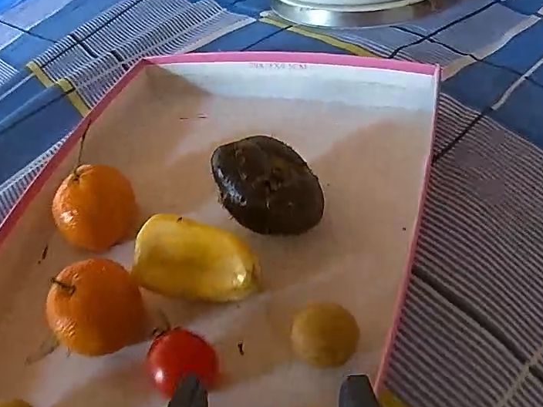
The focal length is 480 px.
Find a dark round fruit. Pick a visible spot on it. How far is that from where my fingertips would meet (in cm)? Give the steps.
Where the fingertips would meet: at (276, 392), depth ≈ 12.9 cm
Dark round fruit: at (267, 187), depth ≈ 18.6 cm
Forward = object depth − fingertip depth = 18.6 − 12.9 = 5.7 cm
Right of the fingertips ≈ -0.3 cm
Down from the fingertips ≈ -6.6 cm
Distance = √(forward² + right² + down²) = √(5.7² + (-0.3)² + (-6.6)²) = 8.7 cm
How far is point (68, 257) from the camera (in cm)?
22.7
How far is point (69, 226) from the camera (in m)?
0.208
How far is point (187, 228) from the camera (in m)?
0.173
